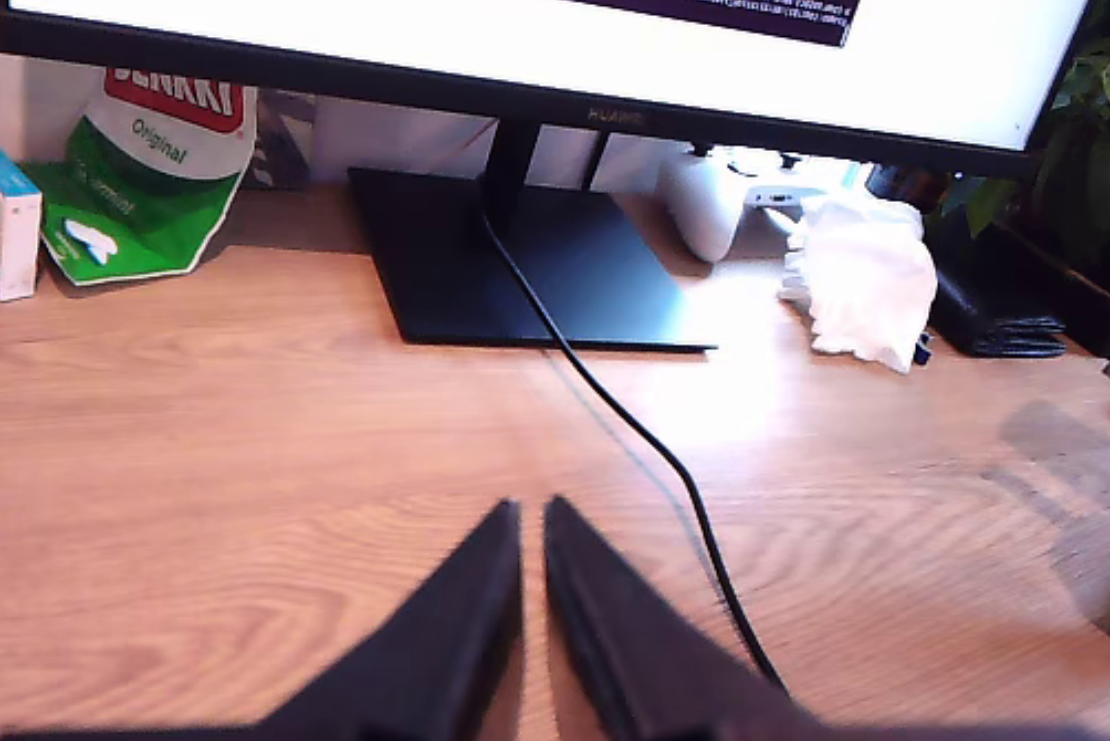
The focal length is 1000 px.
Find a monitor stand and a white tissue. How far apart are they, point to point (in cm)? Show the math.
Monitor stand: at (611, 297), depth ≈ 57.8 cm
White tissue: at (859, 275), depth ≈ 61.6 cm
Difference in the image plane ≈ 15.6 cm
Depth difference = 61.6 - 57.8 = 3.8 cm
Straight-line distance = √(difference in the image plane² + depth difference²) = √(15.6² + 3.8²) = 16.1 cm
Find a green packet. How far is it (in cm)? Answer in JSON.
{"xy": [140, 193], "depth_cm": 52.0}
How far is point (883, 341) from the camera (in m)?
0.601
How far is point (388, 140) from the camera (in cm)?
63.3
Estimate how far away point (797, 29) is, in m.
0.508
